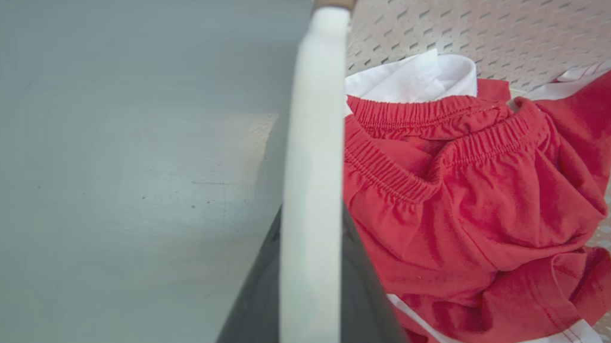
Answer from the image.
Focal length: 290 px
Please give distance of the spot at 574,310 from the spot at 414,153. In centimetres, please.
Somewhere around 15.0 cm.
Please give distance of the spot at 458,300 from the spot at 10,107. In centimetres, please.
Somewhere around 32.8 cm.
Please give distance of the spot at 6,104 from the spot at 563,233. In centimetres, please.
Somewhere around 37.0 cm.
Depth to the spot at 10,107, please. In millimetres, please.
Close to 184 mm.
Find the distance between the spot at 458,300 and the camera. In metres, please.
That's 0.190 m.
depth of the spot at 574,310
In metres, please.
0.171 m or so.
